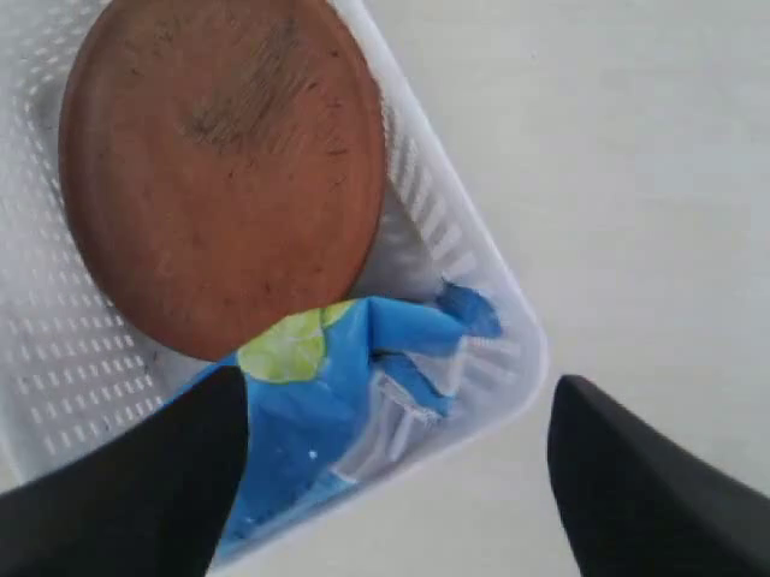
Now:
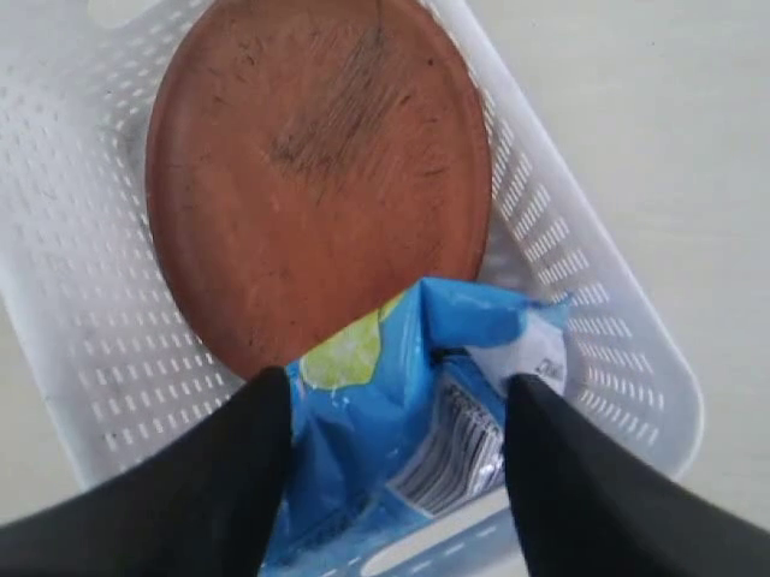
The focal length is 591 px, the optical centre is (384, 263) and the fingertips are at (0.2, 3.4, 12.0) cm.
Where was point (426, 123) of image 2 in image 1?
[330, 108]
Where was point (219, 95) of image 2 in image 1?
[136, 68]
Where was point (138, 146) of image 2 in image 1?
[51, 112]
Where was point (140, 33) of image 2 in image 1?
[59, 2]
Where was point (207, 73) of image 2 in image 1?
[124, 47]
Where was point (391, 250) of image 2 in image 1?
[297, 221]
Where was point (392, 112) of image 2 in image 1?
[300, 96]
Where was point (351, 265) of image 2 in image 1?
[260, 234]
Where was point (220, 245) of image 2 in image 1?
[133, 211]
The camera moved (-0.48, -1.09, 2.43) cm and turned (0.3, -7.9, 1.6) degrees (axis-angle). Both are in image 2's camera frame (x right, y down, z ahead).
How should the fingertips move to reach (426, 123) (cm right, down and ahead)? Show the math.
Same point in image 1: (330, 108)
Lens distortion: small
With the camera's turn undone = (330, 108) rotated by (-0.3, 7.9, -1.6) degrees = (407, 112)
Shift in x = 407 - 426 = -19 px
Pixels from centre = 407 - 384 = 23 px
Depth = (focal length * move right - pixels from centre * move ahead) / shift = (591 * (-0.48) - 23 * 2.43) / (-19) = (-283.68 - 55.89) / (-19) = -339.57 / (-19) = 17.9 cm
Right of the camera = (x - centre x) * depth / focal length = (426 - 384) * 17.9 / 591 = 1.3 cm
Down from the camera = (y - centre y) * depth / focal length = (123 - 263) * 17.9 / 591 = -4.2 cm
Offset = (right, down, depth) - fingertips = (1.3, -4.2, 17.9) - (0.2, 3.4, 12.0) = (1.1, -7.6, 5.9) cm
Would the fingertips close on that exact spot? no
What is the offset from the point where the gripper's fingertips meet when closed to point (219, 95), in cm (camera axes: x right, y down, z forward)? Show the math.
Same point in image 1: (136, 68)
Lens distortion: small
With the camera's turn undone = (136, 68) rotated by (-0.3, 7.9, -1.6) degrees = (223, 86)
Shift in y = 86 - 95 = -9 px, too small to triangulate
Depth by eye ~ 22.4 cm
Right of the camera = (x - centre x) * depth / focal length = (219 - 384) * 22.4 / 591 = -6.3 cm
Down from the camera = (y - centre y) * depth / focal length = (95 - 263) * 22.4 / 591 = -6.4 cm
Offset = (right, down, depth) - fingertips = (-6.3, -6.4, 22.4) - (0.2, 3.4, 12.0) = (-6.5, -9.8, 10.4) cm
Would the fingertips close on that exact spot? no
